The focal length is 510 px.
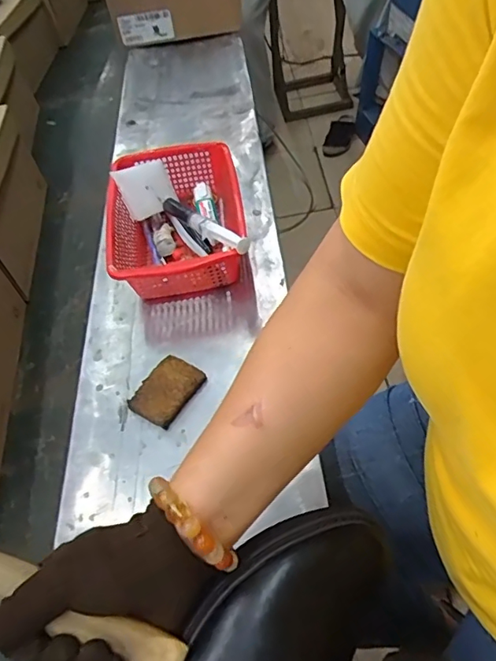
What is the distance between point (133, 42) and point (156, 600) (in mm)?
1026

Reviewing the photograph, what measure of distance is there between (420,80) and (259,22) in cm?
177.8

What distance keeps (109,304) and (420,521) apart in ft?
1.284

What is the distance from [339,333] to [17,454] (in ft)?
1.201

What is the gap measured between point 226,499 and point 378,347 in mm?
128

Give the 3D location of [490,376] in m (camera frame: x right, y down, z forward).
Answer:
(0.093, 0.018, 0.196)

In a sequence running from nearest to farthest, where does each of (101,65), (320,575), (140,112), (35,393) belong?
(320,575)
(35,393)
(140,112)
(101,65)

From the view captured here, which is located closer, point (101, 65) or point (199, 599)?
point (199, 599)

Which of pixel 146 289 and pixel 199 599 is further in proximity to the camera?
pixel 146 289

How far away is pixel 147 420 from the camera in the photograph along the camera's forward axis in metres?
0.489

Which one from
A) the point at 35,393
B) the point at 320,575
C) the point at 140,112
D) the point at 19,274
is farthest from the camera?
the point at 140,112

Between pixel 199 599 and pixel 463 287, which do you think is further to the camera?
pixel 199 599

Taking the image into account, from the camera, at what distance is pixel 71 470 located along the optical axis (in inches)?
18.42

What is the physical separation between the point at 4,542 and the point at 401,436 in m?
0.368

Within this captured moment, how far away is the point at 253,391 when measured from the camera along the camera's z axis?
0.315m

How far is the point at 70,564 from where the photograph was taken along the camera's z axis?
0.286m

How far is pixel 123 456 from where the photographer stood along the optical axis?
18.63 inches

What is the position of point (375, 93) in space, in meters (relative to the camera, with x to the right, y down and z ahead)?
(0.477, -0.891, 1.894)

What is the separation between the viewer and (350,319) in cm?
30.5

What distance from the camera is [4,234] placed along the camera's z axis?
64.8 centimetres

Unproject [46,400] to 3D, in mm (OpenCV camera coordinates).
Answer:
(-210, 73, 544)

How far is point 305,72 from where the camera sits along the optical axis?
7.986 feet

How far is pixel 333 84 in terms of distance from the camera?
2.244 m
